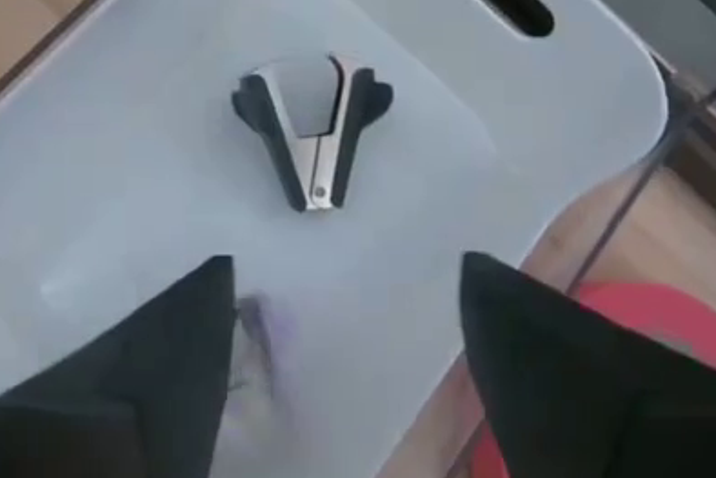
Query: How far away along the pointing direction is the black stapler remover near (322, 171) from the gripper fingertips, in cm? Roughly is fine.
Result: 10 cm
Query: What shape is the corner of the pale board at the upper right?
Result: Smoothly rounded
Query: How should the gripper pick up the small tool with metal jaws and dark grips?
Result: Close the fingers gently on its two dark side grips, without squeezing so hard that the jaws snap shut.
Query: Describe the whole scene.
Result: A pair of dark gripper fingers reaches in from the bottom over a pale, smooth board or tray with a slot near one corner. A staple remover with dark grips lies on it, and a blurry, purplish translucent item is partly hidden by the left finger. Off to the right, a wood-toned surface and a pinkish-red round object are visible.
